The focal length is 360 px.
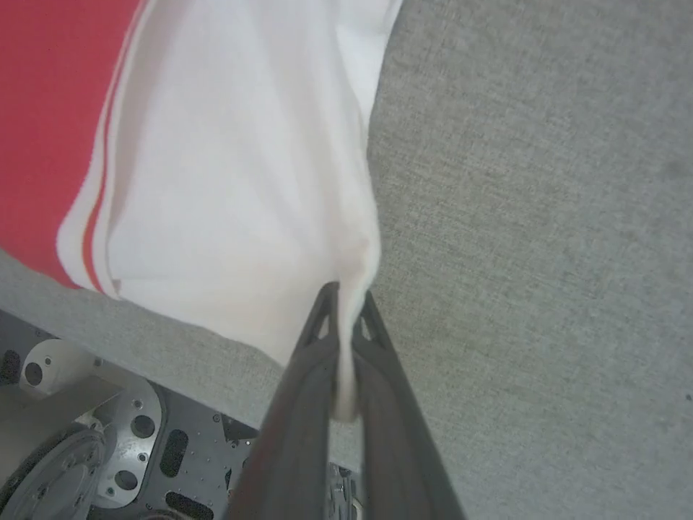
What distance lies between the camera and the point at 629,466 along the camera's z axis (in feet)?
0.428

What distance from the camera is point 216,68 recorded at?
0.109 meters

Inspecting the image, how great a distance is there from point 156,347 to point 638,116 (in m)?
0.191

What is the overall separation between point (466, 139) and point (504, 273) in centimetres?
4.6

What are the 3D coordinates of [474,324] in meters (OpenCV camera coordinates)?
(0.045, 0.022, 0.125)

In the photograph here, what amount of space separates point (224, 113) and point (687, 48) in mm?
152

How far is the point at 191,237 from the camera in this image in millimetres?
117

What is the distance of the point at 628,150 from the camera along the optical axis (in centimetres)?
11.6

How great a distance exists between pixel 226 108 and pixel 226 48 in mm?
18

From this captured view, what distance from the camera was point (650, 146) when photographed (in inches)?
4.57

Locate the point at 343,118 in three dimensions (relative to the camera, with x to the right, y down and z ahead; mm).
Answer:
(-1, -43, 108)

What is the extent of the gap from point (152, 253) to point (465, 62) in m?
0.121

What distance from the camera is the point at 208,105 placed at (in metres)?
0.111

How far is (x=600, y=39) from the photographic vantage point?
0.113m

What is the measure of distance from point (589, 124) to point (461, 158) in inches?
1.64

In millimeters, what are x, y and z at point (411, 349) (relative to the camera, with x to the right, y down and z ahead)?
(24, 32, 129)

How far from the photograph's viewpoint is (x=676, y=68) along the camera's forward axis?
115 millimetres

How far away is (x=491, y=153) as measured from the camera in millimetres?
116
